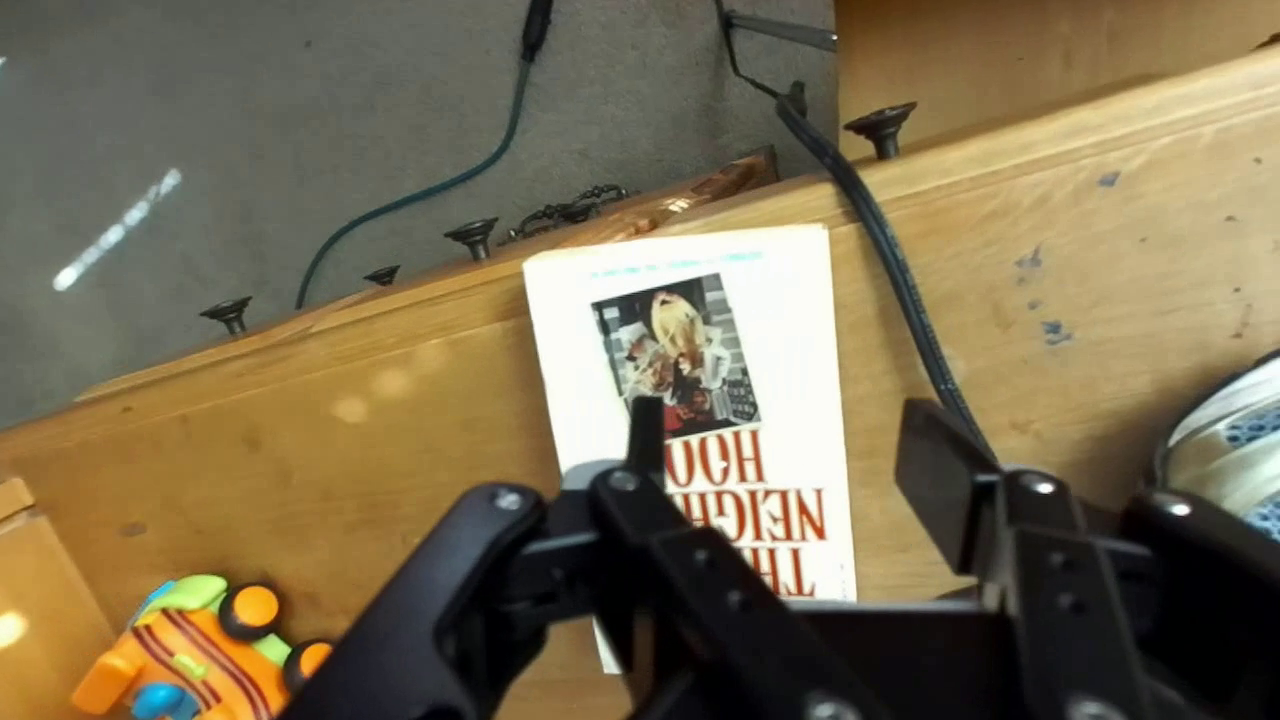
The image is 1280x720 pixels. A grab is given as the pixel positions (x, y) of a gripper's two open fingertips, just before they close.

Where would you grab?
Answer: [[869, 320], [954, 286]]

